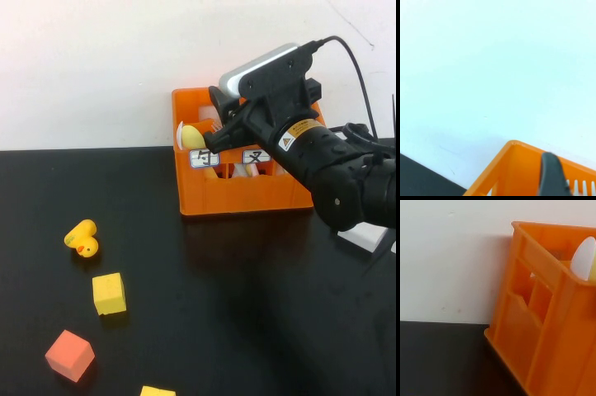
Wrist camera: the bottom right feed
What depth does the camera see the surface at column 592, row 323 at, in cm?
About 53.5 cm.

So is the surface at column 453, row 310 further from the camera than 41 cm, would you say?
Yes.

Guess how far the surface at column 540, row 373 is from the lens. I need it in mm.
About 566 mm.

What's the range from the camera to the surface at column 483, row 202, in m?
About 0.630 m.

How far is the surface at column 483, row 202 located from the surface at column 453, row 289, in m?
About 0.102 m.

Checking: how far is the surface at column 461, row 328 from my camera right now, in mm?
About 686 mm.

